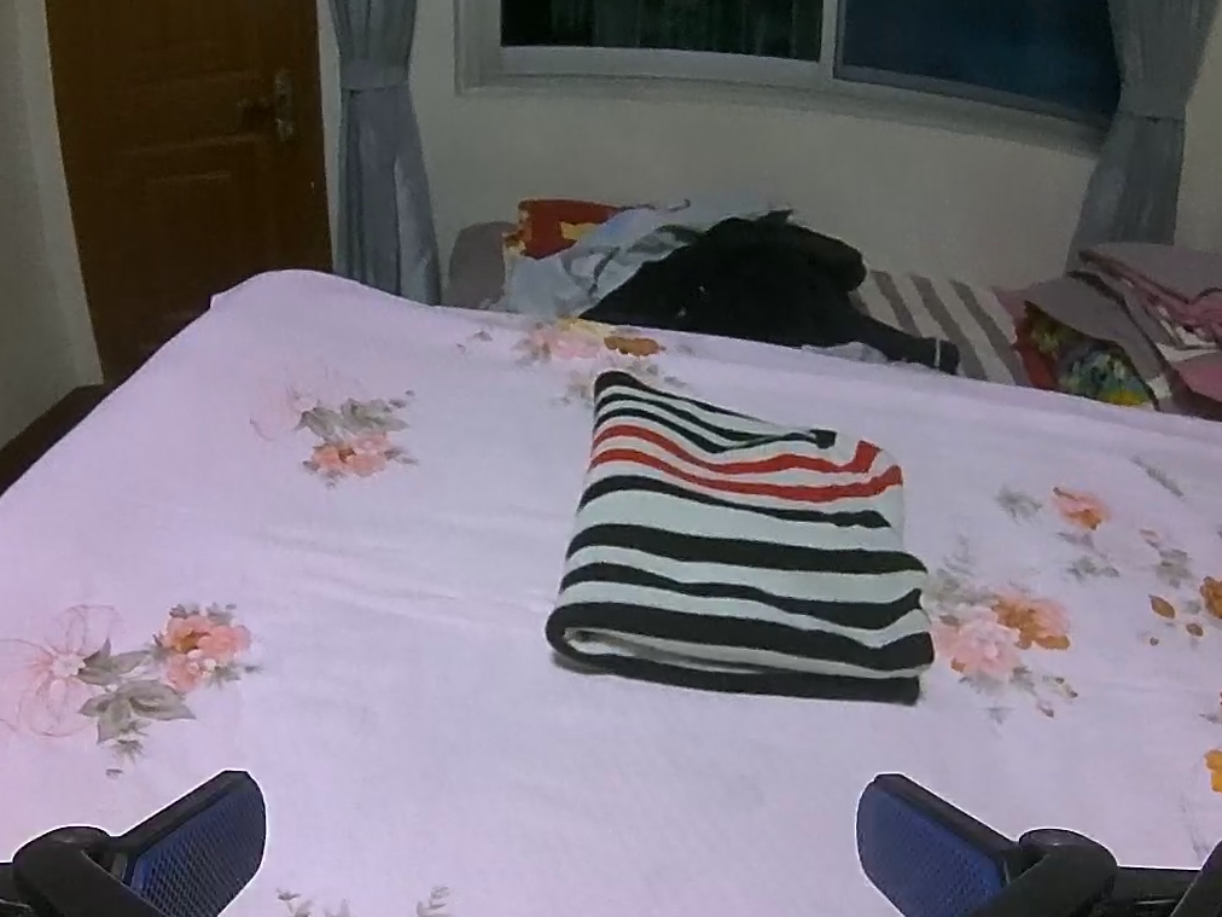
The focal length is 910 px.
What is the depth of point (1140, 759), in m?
0.456
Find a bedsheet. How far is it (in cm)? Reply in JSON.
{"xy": [294, 553], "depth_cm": 58.7}
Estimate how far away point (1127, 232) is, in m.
1.818
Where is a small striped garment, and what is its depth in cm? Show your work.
Location: (735, 549)
Edges: (577, 515), (922, 584)
Size in pixels = sqrt((922 - 577)^2 + (584 - 515)^2) = 352 px
True size ≈ 21.9 cm
Distance = focal length * true size / size in pixels = 910 * 21.9 / 352 = 56.6 cm
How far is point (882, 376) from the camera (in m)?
0.839
